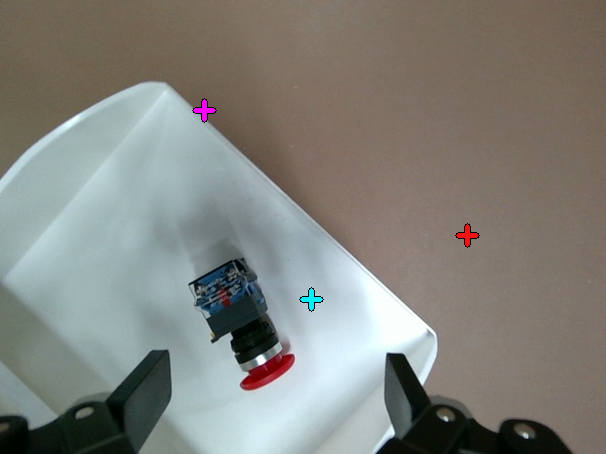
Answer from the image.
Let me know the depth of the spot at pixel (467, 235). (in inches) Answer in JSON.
{"result_in": 14.9}
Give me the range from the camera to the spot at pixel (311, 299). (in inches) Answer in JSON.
{"result_in": 9.9}
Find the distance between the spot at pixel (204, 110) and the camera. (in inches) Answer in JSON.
{"result_in": 15.7}
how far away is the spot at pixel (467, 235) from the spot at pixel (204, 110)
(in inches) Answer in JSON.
{"result_in": 12.2}
